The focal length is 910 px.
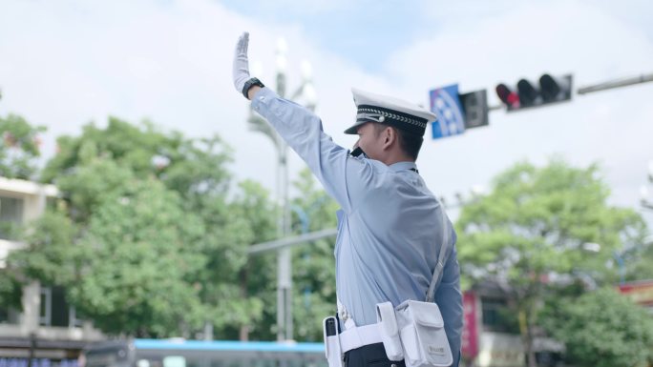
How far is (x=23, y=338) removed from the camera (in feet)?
95.1

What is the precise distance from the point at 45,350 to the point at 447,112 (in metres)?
21.9

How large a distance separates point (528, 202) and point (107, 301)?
2061cm

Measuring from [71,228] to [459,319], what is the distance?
24562mm

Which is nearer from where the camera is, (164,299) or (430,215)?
(430,215)

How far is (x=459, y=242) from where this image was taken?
38.9 m

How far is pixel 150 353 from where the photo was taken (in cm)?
1983

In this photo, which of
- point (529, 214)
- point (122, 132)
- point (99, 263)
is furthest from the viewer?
point (529, 214)

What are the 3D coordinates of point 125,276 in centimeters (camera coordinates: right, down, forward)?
(-541, 252, 2436)

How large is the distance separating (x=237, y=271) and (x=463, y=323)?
25409 millimetres

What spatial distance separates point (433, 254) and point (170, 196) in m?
23.9

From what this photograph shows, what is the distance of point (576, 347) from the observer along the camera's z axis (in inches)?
1624

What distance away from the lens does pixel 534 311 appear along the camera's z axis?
139 feet

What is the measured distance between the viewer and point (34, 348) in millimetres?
28984

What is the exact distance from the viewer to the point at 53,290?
1225 inches

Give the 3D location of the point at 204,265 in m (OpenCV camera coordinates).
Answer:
(-3.66, 2.47, 27.20)

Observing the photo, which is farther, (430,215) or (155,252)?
(155,252)

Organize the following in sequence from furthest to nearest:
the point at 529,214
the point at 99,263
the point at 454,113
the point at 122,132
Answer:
the point at 529,214, the point at 122,132, the point at 99,263, the point at 454,113

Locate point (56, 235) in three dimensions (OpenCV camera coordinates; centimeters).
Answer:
(-770, 150, 2586)

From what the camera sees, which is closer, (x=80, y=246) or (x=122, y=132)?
(x=80, y=246)

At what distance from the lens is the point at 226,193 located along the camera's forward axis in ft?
91.8

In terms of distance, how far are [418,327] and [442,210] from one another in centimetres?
47

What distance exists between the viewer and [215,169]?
2755 centimetres
